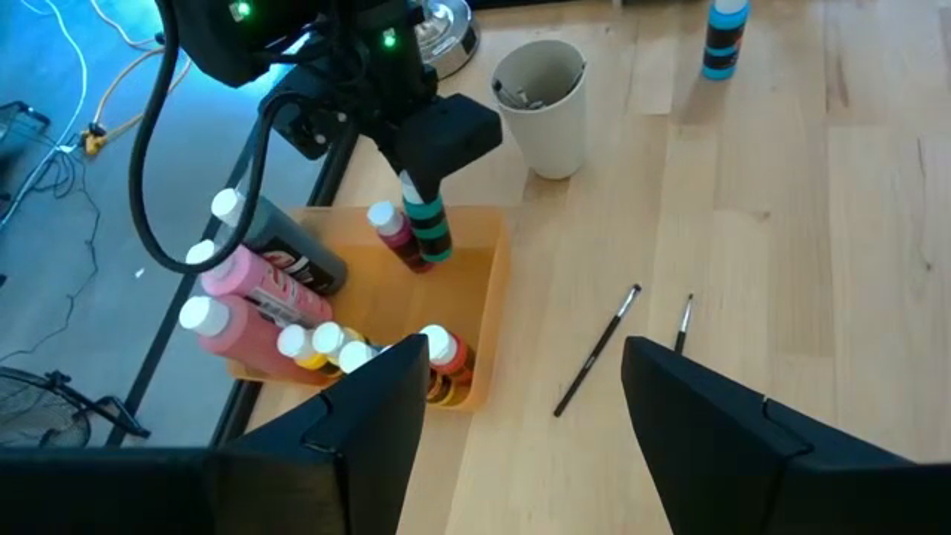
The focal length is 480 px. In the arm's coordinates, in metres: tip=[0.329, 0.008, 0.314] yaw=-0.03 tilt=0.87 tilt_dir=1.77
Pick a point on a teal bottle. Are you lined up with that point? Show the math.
Teal bottle: pixel (428, 228)
Where the gripper would land if it went straight down: (599, 481)
Gap right in the picture ≈ -0.120 m
Gap up in the picture ≈ 0.198 m
Picture right, in the arm's axes = (cos(yaw), sin(yaw)) = (cos(-0.03), sin(-0.03)) = (1.000, -0.030)
Picture up, in the arm's axes = (-sin(yaw), cos(yaw)) = (0.030, 1.000)
Move = gap right × picture right + gap up × picture up = -0.120 × (1.000, -0.030) + 0.198 × (0.030, 1.000) = (-0.114, 0.202) m
Goal = tip + move = (0.329, 0.008) + (-0.114, 0.202) = (0.215, 0.210) m
Length of the move = √((-0.114)² + 0.202²) = 0.232 m
Lined up (within 0.02 m)? 0.232 ≥ 0.02, so no
